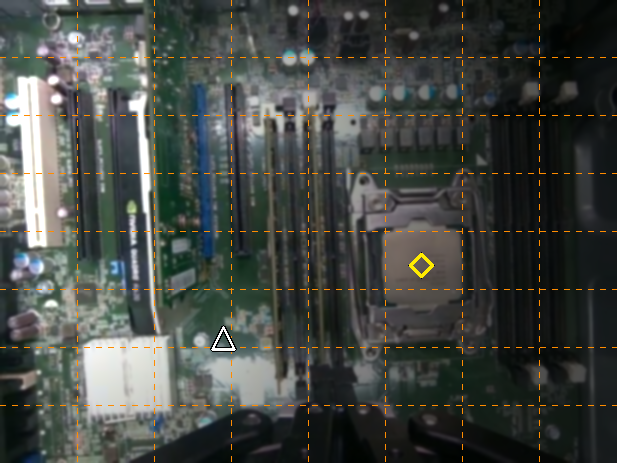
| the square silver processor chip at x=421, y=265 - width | 4.4 cm. |
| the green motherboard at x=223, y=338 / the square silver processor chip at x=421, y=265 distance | 11.4 cm. |
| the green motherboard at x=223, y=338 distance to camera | 20.9 cm. |
